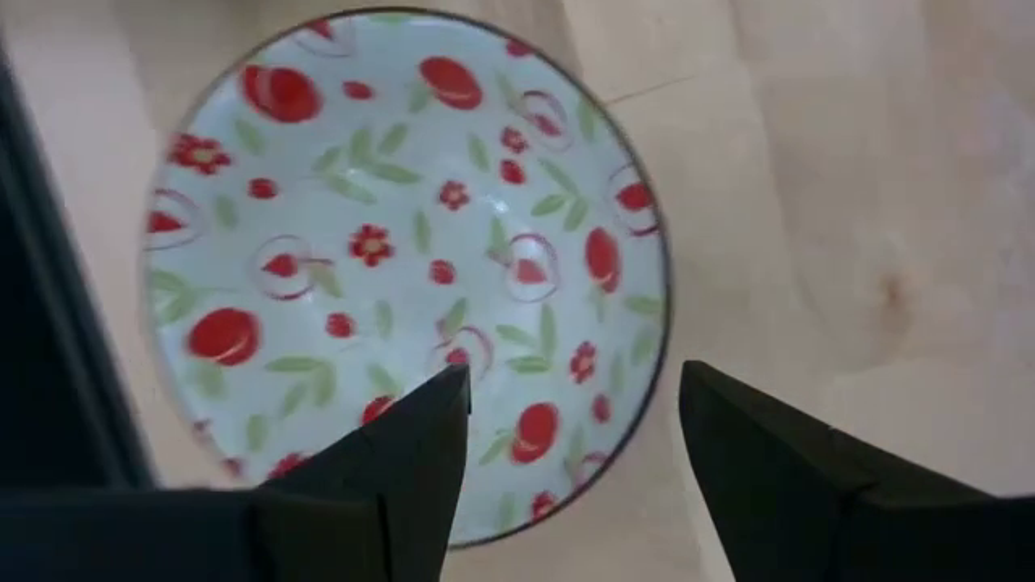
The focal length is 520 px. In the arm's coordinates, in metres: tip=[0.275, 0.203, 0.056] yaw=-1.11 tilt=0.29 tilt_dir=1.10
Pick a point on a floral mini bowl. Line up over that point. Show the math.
Floral mini bowl: pixel (406, 241)
Spot straight below the gripper: (579, 335)
Gap right in the picture ≈ -0.053 m
Gap up in the picture ≈ 0.028 m
Picture right, in the arm's axes = (cos(yaw), sin(yaw)) = (cos(-1.11), sin(-1.11)) = (0.445, -0.896)
Picture up, in the arm's axes = (-sin(yaw), cos(yaw)) = (0.896, 0.445)
Move = gap right · picture right + gap up · picture up = -0.053 · (0.445, -0.896) + 0.028 · (0.896, 0.445) = (0.002, 0.060) m
Goal = tip + move = (0.275, 0.203) + (0.002, 0.060) = (0.277, 0.263) m
Distance to move = √(0.002² + 0.060²) = 0.060 m
Lined up already (within 0.02 m)? 0.060 ≥ 0.02, so no
